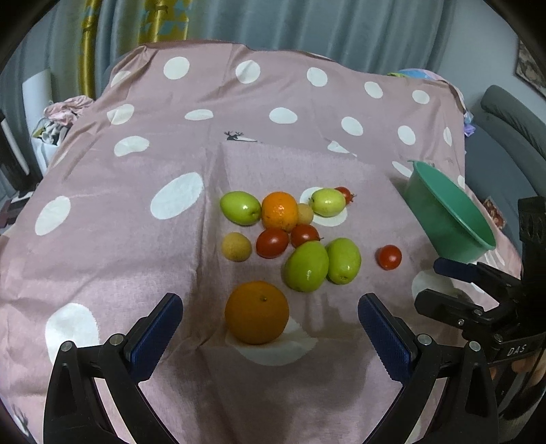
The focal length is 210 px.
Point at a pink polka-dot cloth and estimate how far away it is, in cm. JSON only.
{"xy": [136, 239], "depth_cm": 17.7}
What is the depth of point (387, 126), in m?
0.51
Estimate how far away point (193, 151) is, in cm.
28.3
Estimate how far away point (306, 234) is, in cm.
20.9
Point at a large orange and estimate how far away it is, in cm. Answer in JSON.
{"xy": [256, 313], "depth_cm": 12.7}
